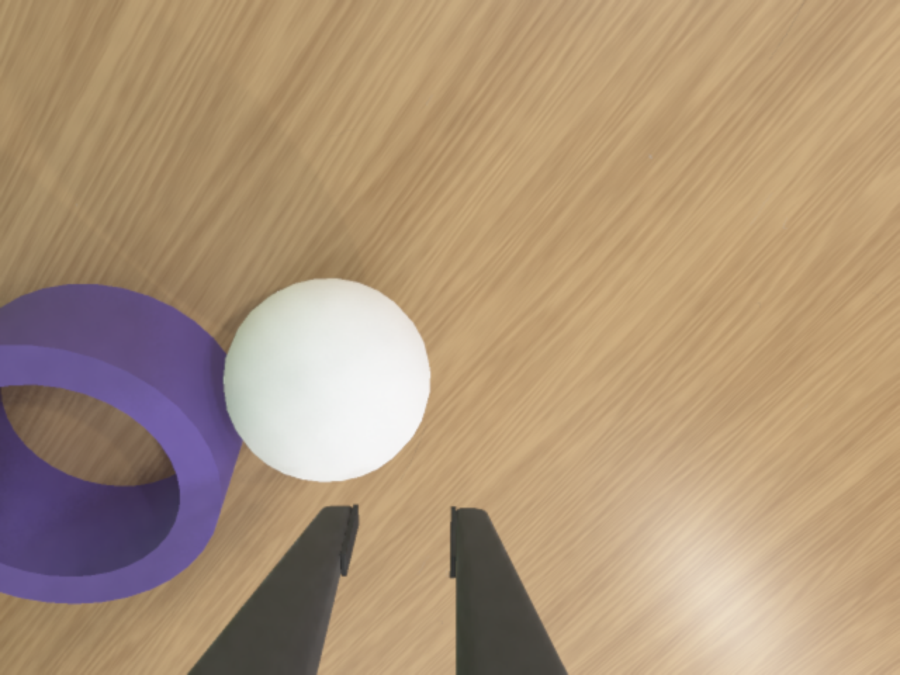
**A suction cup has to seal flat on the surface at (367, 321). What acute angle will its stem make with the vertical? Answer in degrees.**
65

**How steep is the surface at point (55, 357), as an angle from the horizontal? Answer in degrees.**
0

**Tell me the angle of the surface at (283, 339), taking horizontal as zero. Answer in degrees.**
53

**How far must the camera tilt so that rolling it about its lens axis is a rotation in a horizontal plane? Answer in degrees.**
27

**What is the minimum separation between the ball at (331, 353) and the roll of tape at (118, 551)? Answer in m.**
0.007

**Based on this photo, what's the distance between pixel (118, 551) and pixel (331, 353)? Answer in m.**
0.121

